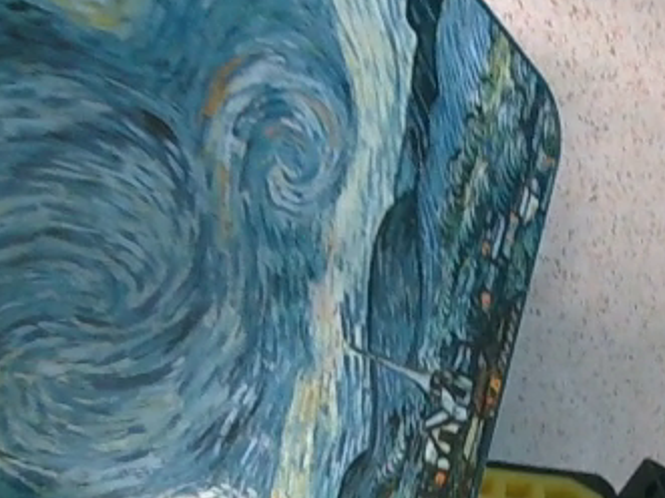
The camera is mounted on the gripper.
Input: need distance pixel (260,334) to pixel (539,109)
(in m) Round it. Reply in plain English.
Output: Best guess: 0.09 m.
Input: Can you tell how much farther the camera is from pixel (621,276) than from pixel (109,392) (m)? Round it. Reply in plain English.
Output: Estimated 0.26 m.
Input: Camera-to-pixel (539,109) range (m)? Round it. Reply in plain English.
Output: Looks like 0.16 m.
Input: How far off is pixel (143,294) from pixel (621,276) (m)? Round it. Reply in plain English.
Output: Somewhere around 0.30 m.
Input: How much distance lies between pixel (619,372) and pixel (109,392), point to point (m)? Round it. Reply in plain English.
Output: Around 0.30 m, point to point.
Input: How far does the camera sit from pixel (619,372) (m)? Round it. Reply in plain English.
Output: It's roughly 0.35 m from the lens.
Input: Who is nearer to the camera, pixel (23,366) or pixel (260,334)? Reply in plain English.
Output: Pixel (23,366), I think.
